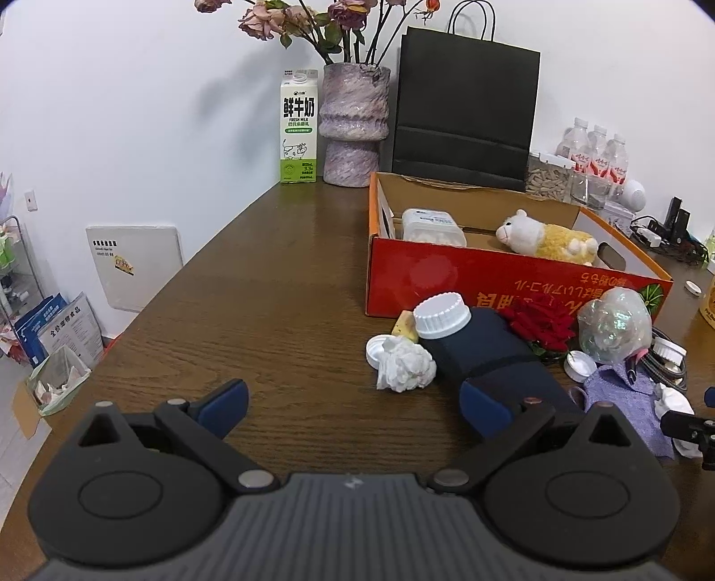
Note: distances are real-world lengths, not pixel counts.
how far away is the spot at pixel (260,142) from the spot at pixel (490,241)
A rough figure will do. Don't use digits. Fifty-five centimetres.
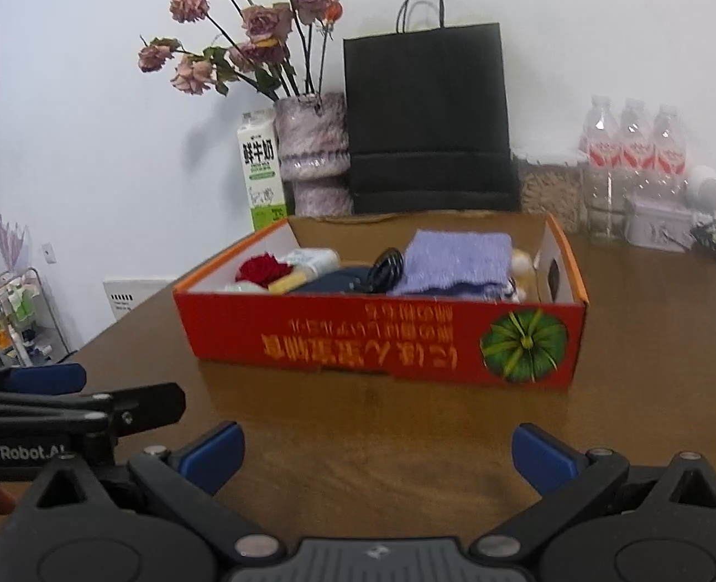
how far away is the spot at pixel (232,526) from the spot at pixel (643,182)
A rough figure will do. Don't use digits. Seventy centimetres.
